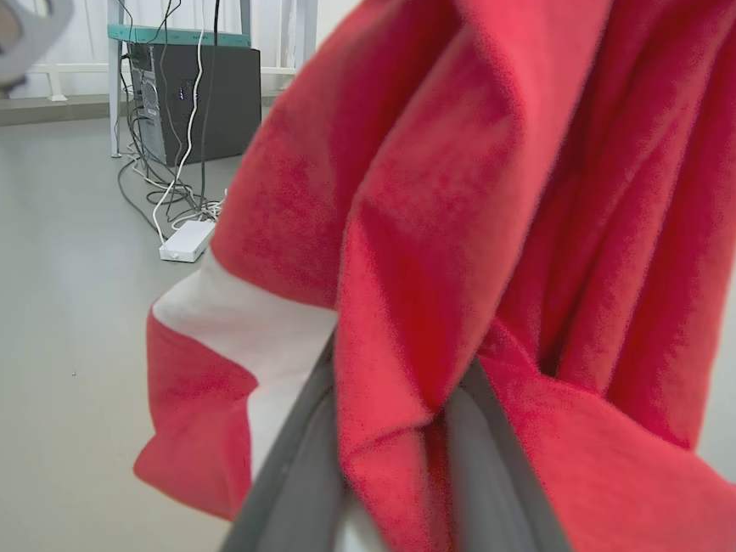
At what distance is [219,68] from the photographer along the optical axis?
1883mm

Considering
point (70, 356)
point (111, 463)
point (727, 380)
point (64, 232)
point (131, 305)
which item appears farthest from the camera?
point (64, 232)

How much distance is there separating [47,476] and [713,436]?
3.169 feet

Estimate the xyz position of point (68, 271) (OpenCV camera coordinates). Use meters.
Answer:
(-0.761, -0.012, 1.101)

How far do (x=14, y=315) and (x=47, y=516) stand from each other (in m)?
0.547

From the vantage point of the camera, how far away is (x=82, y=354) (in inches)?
33.43

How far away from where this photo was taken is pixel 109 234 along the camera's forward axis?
1280 mm

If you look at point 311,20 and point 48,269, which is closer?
point 311,20

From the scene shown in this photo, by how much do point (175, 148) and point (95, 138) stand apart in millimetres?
619

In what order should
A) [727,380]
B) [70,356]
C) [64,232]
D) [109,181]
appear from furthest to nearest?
[109,181] > [64,232] > [70,356] > [727,380]

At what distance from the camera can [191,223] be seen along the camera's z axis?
1335 mm

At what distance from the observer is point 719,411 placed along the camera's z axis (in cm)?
51.6

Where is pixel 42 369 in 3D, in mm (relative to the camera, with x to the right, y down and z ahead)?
(-613, 177, 809)

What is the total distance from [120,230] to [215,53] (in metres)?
0.995

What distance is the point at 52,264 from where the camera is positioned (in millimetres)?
1124

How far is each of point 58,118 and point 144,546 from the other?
2.529 metres

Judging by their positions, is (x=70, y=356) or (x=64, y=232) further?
(x=64, y=232)

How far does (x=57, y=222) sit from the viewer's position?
132.2 centimetres

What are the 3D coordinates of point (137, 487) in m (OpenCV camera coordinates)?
(-0.338, 0.310, 0.621)

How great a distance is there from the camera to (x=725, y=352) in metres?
0.487

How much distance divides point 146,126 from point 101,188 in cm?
38.9

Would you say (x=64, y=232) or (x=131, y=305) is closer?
(x=131, y=305)

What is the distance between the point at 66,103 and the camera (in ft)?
7.477
